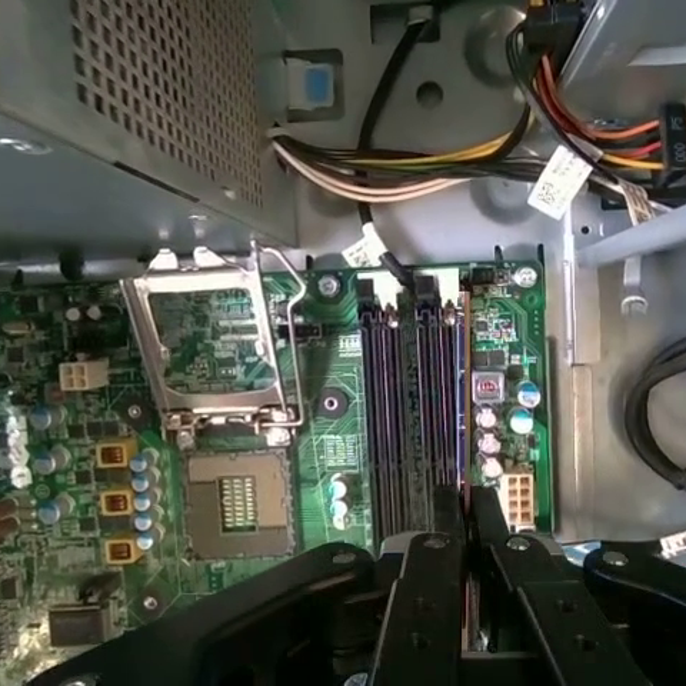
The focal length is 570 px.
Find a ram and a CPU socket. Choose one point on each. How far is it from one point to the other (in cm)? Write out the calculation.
Ram: at (465, 386), depth ≈ 20.0 cm
CPU socket: at (232, 500), depth ≈ 21.2 cm
Offset in the image plane ≈ 9.7 cm
Depth offset = 21.2 - 20.0 = 1.2 cm
Distance = √(offset in the image plane² + depth offset²) = √(9.7² + 1.2²) = 9.8 cm
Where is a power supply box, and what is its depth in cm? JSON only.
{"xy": [112, 100], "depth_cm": 9.2}
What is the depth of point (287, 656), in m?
0.10
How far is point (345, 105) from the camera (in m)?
0.21
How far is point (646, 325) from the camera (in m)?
0.22
